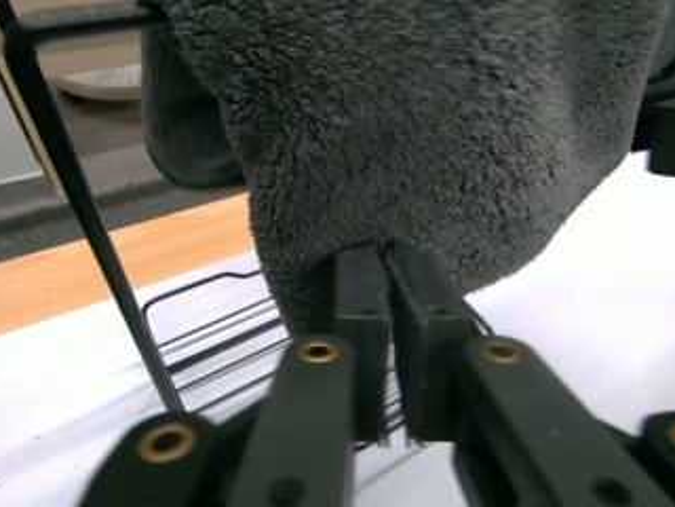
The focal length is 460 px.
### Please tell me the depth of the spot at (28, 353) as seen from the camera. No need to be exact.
Approx. 315 millimeters.

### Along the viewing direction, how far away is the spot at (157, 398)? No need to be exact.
Approx. 300 millimeters.

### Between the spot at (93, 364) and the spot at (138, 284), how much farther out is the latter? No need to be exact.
Approx. 64 millimeters.

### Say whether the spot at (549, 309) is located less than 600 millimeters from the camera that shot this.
Yes.

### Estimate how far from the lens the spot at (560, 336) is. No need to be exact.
Approx. 369 millimeters.

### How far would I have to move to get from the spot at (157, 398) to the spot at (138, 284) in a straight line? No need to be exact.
Approx. 114 millimeters.

